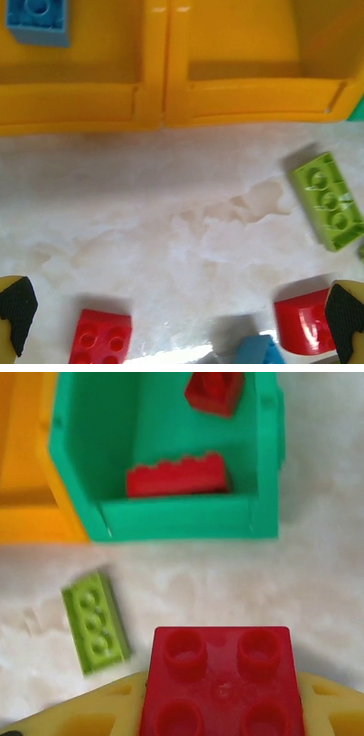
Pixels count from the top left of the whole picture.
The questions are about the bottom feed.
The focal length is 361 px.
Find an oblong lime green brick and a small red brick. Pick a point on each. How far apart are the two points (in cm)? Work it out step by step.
Oblong lime green brick: pixel (94, 620), depth ~ 24.7 cm
Small red brick: pixel (214, 385), depth ~ 24.0 cm
Difference in the image plane ~ 17.9 cm
Depth difference = 24.7 - 24.0 = 0.7 cm
Straight-line distance = sqrt(difference in the image plane**2 + depth difference**2) = sqrt(17.9**2 + 0.7**2) = 17.9 cm
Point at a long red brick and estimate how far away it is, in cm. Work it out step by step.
Position in the image: (176, 477)
Edge pixels: (126, 479), (226, 471)
Apparent size = sqrt((226 - 126)**2 + (479 - 471)**2) = 100 px
True size ~ 6.5 cm
Depth = focal length * true size / apparent size = 361 * 6.5 / 100 = 23.5 cm
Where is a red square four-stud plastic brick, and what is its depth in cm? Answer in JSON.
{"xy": [220, 696], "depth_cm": 7.6}
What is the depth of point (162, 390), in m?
0.27
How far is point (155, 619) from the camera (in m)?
0.25
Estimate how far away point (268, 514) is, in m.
0.20
